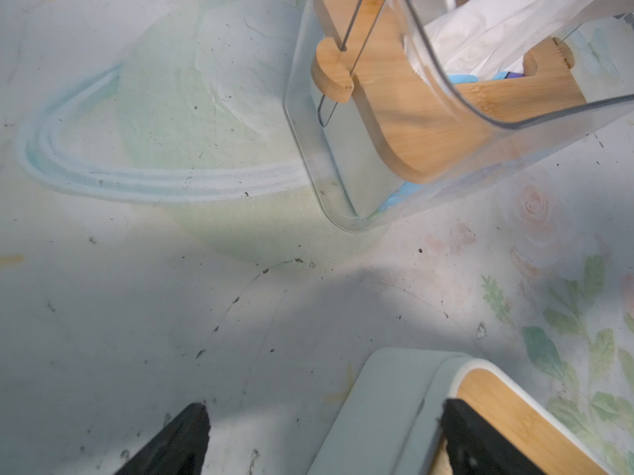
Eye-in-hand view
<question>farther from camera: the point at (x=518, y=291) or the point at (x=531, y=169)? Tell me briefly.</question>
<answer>I think the point at (x=531, y=169).</answer>
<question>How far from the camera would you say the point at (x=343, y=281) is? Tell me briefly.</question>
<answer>Looks like 0.171 meters.</answer>
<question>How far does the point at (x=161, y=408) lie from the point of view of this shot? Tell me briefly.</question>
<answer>The depth is 0.127 meters.</answer>
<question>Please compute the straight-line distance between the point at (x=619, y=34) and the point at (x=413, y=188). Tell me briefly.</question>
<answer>I'd say 0.585 meters.</answer>
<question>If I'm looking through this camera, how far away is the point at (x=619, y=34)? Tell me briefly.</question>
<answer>I'd say 0.426 meters.</answer>
